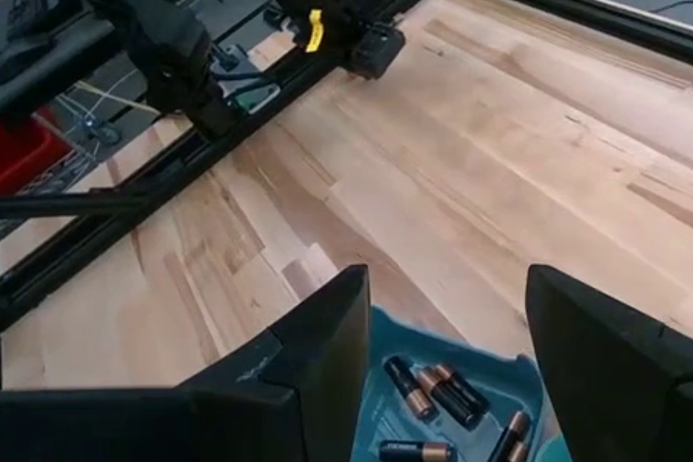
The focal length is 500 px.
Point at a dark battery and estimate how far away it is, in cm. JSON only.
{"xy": [410, 453], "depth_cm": 33.3}
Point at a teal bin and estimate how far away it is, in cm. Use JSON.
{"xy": [507, 378], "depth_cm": 33.8}
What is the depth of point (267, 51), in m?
0.75
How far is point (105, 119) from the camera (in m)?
2.47
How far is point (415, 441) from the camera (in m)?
0.34
